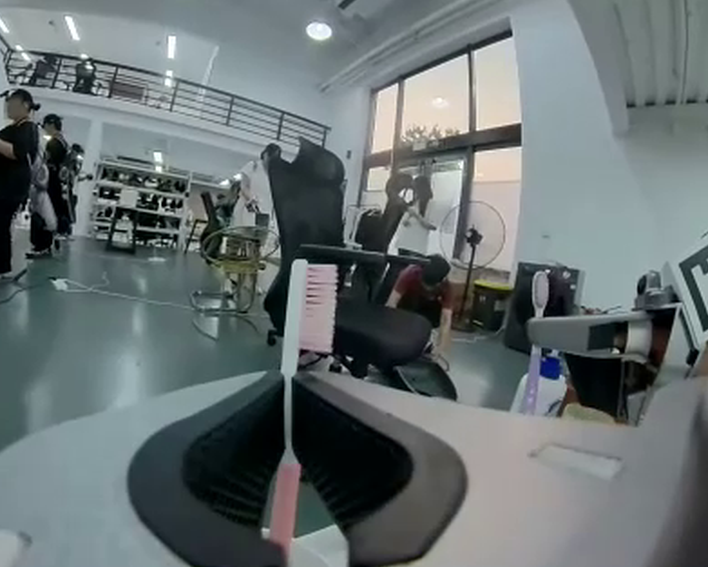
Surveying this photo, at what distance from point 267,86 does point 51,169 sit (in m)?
4.609

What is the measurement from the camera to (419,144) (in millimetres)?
4598

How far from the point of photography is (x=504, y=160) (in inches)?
141.94

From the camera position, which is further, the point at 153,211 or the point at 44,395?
the point at 153,211

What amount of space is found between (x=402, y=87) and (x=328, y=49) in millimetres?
1898

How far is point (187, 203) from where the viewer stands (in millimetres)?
4545

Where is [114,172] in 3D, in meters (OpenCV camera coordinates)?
(-4.268, -1.934, 3.468)

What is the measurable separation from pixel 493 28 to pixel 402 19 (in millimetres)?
1742

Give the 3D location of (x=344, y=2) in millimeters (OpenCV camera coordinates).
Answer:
(148, -4209, 2945)

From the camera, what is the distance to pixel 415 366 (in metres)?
1.664

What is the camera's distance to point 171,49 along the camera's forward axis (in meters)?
3.275

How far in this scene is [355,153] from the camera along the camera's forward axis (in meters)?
5.304

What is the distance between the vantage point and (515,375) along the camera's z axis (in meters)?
2.052

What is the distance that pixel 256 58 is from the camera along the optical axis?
14.148 ft

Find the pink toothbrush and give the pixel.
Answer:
(310, 310)

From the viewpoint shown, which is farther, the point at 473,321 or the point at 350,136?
the point at 350,136

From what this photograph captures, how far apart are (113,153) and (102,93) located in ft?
3.899

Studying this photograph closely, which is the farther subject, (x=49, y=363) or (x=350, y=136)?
(x=350, y=136)
